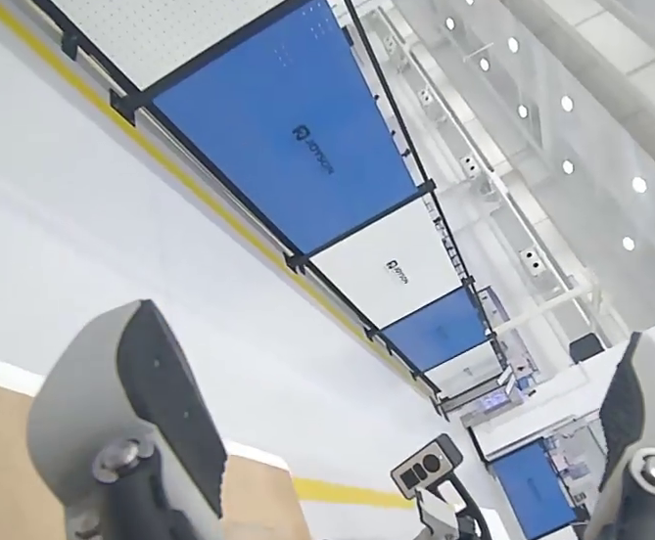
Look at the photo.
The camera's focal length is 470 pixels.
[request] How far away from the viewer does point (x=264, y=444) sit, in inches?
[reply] It's roughly 77.5 in from the lens.
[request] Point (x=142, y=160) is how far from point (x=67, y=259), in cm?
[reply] Approximately 88.7 cm.
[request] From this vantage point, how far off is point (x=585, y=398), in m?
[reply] About 6.232 m.
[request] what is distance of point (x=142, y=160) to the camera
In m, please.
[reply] I'd estimate 2.294 m.
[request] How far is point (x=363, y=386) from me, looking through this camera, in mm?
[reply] It's 3613 mm away.
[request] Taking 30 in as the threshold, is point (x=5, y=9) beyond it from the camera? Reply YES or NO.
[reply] YES
